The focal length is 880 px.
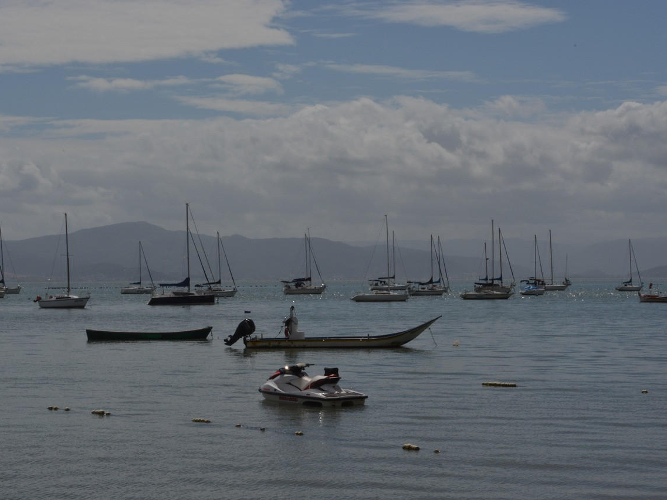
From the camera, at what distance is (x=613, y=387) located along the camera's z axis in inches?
1337

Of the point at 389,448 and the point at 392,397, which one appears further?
the point at 392,397

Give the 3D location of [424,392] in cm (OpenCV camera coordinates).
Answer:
(345, 541, 3343)

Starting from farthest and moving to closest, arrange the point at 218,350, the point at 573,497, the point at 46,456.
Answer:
the point at 218,350
the point at 46,456
the point at 573,497

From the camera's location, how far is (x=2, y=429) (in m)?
25.9

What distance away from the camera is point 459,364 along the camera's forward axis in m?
44.2

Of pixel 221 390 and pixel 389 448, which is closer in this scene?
pixel 389 448

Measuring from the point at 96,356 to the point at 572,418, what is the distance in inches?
1225

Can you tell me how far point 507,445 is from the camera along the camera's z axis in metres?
22.9

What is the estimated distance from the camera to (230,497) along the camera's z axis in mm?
18397

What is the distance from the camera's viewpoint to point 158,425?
2659 cm

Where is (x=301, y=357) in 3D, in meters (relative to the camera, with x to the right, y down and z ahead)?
(-1.80, 6.00, 49.29)

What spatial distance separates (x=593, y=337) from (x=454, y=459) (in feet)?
146

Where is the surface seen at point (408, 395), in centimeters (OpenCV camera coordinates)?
(278, 540, 3268)

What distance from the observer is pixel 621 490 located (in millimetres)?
18575

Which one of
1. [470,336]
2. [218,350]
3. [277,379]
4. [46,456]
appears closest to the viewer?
[46,456]

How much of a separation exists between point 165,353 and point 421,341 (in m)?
17.9

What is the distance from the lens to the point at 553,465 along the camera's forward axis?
20.8m

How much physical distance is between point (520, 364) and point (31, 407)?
77.1 feet

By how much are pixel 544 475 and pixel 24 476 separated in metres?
11.9

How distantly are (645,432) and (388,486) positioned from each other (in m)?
9.41

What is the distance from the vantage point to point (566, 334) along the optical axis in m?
66.4

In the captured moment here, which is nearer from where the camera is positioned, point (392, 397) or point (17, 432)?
point (17, 432)
